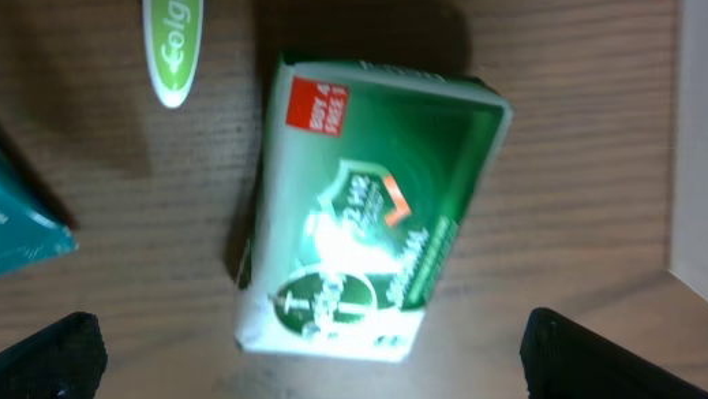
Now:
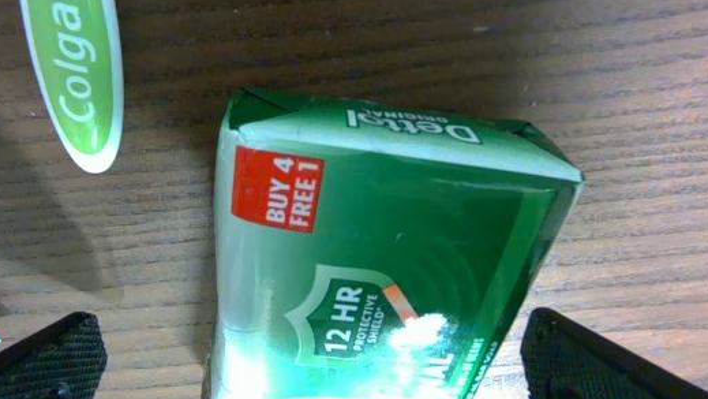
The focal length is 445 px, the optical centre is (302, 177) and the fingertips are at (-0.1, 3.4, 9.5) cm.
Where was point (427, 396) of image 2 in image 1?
[409, 266]
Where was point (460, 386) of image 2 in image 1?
[431, 257]
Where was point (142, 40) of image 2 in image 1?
[215, 11]
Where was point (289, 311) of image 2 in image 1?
[319, 194]
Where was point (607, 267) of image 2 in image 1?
[534, 195]
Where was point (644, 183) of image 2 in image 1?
[559, 129]
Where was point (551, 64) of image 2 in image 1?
[494, 40]
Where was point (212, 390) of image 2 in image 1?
[252, 270]
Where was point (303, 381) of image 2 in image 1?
[324, 252]
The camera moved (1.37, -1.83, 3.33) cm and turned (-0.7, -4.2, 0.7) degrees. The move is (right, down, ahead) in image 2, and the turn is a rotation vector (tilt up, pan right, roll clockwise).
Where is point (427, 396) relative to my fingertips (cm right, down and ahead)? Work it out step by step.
Same point in image 1: (409, 266)
Lens distortion: small
With the camera's turn undone = (409, 266) rotated by (0.7, 4.2, -0.7) degrees = (445, 261)
Disparity in y = 261 − 396 = -135 px
Pixels from centre = 261 − 177 = 84 px
Depth = (focal length × move down − pixels from centre × move ahead) ÷ disparity = (445 × (-1.83) − 84 × 3.33) ÷ (-135) = (-814.35 − 279.72) ÷ (-135) = -1094.07 ÷ (-135) = 8.1 cm
Right of the camera = (x − centre x) × depth ÷ focal length = (427 − 302) × 8.1 ÷ 445 = 2.3 cm
Down from the camera = (y − centre y) × depth ÷ focal length = (396 − 177) × 8.1 ÷ 445 = 4.0 cm
From the fingertips = (right, down, depth) − fingertips = (2.3, 4.0, 8.1) − (-0.1, 3.4, 9.5) = (2.4, 0.6, -1.4) cm
Would the fingertips close on that exact spot? maybe
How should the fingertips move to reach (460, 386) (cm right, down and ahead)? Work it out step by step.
Same point in image 1: (431, 257)
Lens distortion: small
With the camera's turn undone = (431, 257) rotated by (0.7, 4.2, -0.7) degrees = (468, 251)
Disparity in y = 251 − 386 = -135 px
Pixels from centre = 251 − 177 = 74 px
Depth = (focal length × move down − pixels from centre × move ahead) ÷ disparity = (445 × (-1.83) − 74 × 3.33) ÷ (-135) = (-814.35 − 246.42) ÷ (-135) = -1060.77 ÷ (-135) = 7.9 cm
Right of the camera = (x − centre x) × depth ÷ focal length = (460 − 302) × 7.9 ÷ 445 = 2.8 cm
Down from the camera = (y − centre y) × depth ÷ focal length = (386 − 177) × 7.9 ÷ 445 = 3.7 cm
From the fingertips = (right, down, depth) − fingertips = (2.8, 3.7, 7.9) − (-0.1, 3.4, 9.5) = (2.9, 0.3, -1.6) cm
Would the fingertips close on that exact spot? maybe
